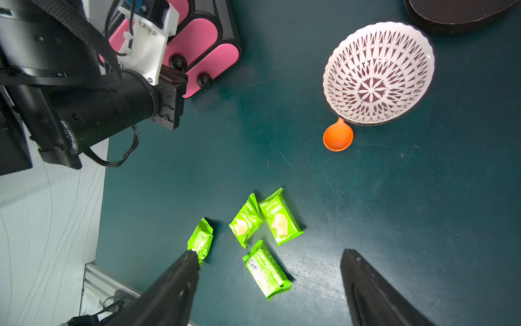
Q: Work out whether the black knob near (x=205, y=80) or the orange scoop is the more distant one.
A: The black knob
Q: What does the green packet near (x=270, y=277) measure across? A rough figure will do.
A: 4 centimeters
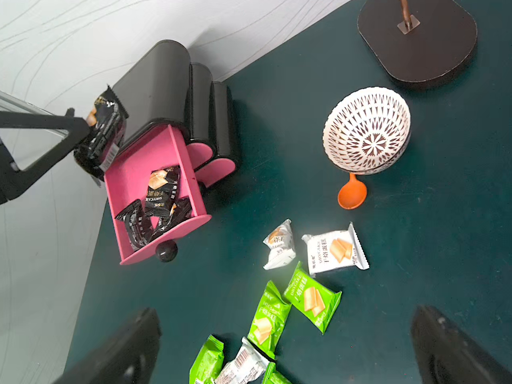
Q: Work out whether the black cookie packet near (x=97, y=149) or the orange spoon is the more distant one.
A: The orange spoon
